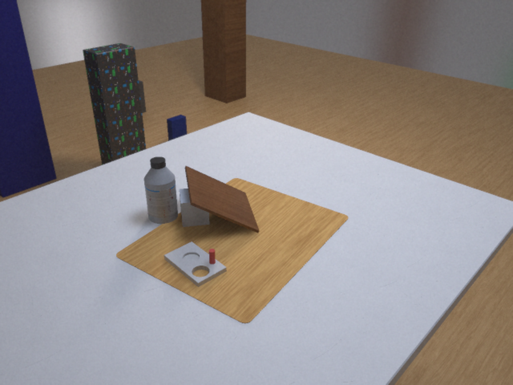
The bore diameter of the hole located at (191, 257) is 0.03 m.
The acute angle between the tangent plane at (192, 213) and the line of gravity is 0°.
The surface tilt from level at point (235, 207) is 32°.
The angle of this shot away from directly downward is 60°.
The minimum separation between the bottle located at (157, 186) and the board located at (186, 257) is 0.10 m.
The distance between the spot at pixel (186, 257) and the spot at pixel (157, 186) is 0.16 m.
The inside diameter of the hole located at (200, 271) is 0.03 m.
